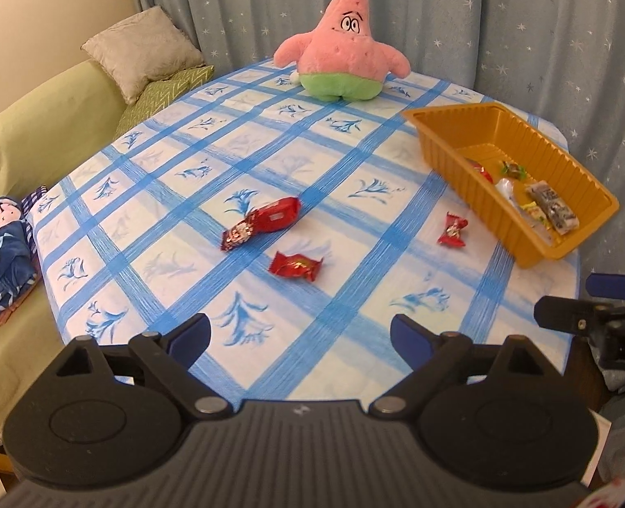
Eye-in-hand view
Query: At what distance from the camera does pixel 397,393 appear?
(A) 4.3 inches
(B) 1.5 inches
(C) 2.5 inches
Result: C
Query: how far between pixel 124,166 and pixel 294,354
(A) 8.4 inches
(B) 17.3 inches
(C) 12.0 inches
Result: B
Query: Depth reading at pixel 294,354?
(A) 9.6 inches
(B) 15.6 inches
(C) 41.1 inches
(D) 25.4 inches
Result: A
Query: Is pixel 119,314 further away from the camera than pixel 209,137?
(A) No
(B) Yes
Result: A
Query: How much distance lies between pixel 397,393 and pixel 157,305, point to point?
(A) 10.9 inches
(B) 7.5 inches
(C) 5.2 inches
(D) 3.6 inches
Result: A
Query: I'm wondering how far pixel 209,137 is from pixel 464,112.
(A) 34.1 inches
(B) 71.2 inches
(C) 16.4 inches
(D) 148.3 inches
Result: C
